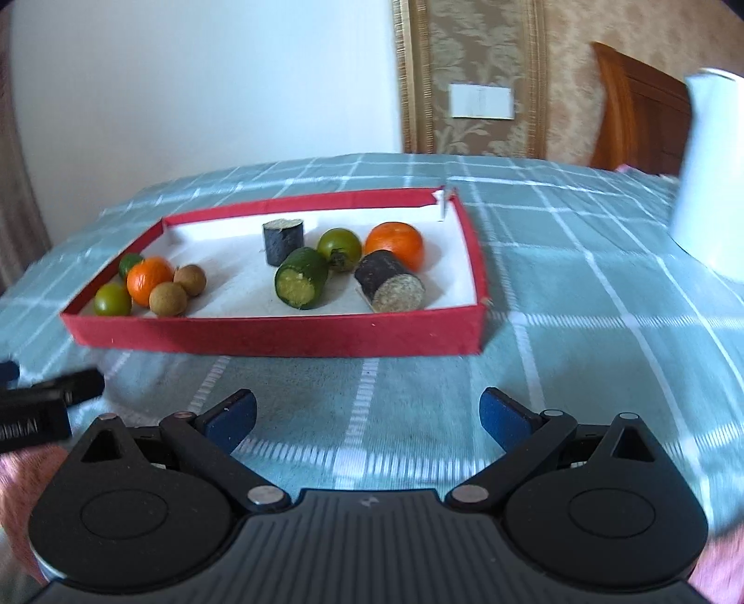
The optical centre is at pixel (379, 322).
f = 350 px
(1) Roughly where is the cut cucumber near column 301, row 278 relative to the camera, in inches? Use x right, y down, z forward for the axes and give x, y, z.
Solution: [-1.7, -0.8, 8.7]
